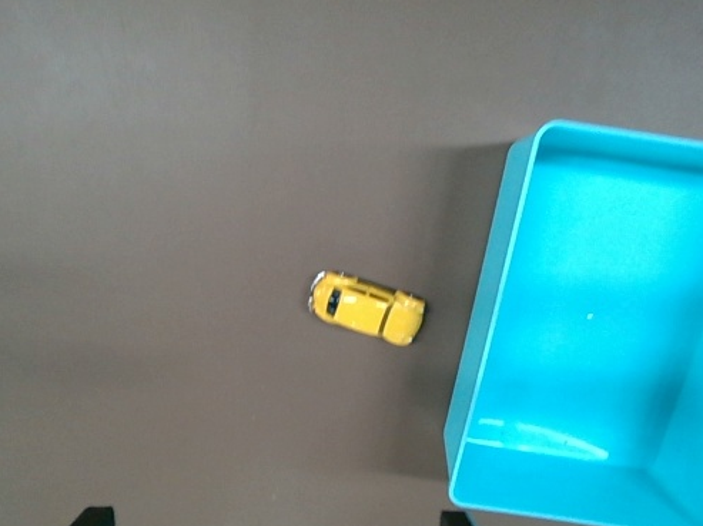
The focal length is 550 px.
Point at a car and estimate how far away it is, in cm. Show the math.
Pixel: (367, 307)
Edges: (310, 289), (421, 325)
Size in the image = sqrt((421 - 310)^2 + (325 - 289)^2) = 117 px
True size: about 10.7 cm
Depth = focal length * true size / size in the image = 550 * 10.7 / 117 = 50.3 cm
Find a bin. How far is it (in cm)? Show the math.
Pixel: (478, 362)
Edges: (592, 524), (652, 134)
Size in the image = sqrt((652 - 592)^2 + (524 - 134)^2) = 395 px
True size: about 32.2 cm
Depth = focal length * true size / size in the image = 550 * 32.2 / 395 = 44.8 cm
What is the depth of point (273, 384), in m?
0.563
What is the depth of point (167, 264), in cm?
53.2
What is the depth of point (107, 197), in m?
0.516
